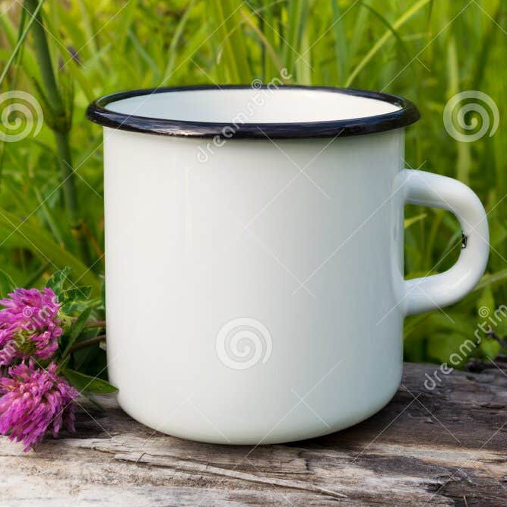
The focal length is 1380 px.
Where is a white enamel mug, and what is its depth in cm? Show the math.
Pixel: (264, 256)
Edges: (212, 442), (315, 88)
Apparent span = sqrt((315 - 212)^2 + (442 - 88)^2) = 369 px
Actual span ≈ 9.7 cm
Depth = focal length * actual span / apparent span = 1380 * 9.7 / 369 = 36.3 cm
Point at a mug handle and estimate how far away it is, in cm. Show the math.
Pixel: (467, 252)
Edges: (446, 305), (447, 179)
Apparent span = sqrt((447 - 446)^2 + (305 - 179)^2) = 126 px
Actual span ≈ 3.6 cm
Depth = focal length * actual span / apparent span = 1380 * 3.6 / 126 = 39.4 cm
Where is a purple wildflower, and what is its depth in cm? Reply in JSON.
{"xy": [33, 404], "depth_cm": 36.6}
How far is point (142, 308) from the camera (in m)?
0.370
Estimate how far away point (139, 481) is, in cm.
36.0
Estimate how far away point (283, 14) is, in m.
0.506
